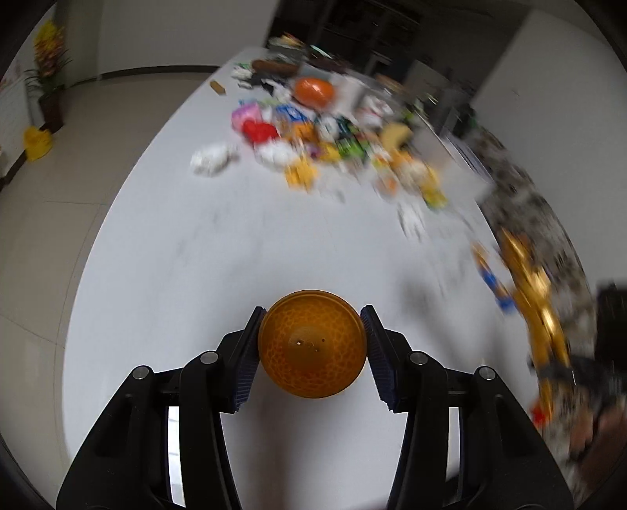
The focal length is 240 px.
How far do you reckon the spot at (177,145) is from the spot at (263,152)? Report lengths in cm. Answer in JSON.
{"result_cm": 15.9}

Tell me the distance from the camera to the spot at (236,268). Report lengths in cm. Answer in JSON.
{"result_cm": 25.6}

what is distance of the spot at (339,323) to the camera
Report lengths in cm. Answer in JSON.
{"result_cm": 10.8}

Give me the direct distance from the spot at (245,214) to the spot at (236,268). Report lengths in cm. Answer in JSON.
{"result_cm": 7.9}

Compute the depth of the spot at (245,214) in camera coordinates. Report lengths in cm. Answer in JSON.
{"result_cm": 29.8}

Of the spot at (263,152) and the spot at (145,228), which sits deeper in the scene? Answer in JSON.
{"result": "spot at (263,152)"}

